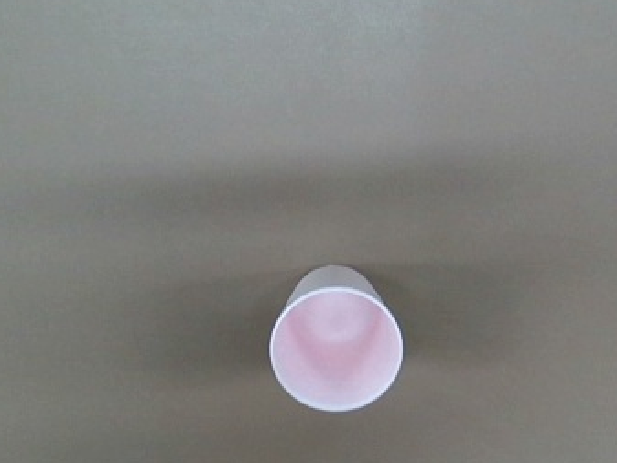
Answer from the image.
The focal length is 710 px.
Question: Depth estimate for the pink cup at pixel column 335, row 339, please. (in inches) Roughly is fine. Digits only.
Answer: 19

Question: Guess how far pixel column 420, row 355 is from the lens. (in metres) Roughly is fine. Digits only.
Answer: 0.49

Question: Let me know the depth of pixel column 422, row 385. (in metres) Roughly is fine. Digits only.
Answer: 0.50

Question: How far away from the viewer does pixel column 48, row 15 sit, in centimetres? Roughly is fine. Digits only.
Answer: 44

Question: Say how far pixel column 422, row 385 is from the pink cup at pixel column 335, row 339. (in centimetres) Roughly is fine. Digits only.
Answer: 7

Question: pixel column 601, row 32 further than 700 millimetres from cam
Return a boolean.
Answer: false

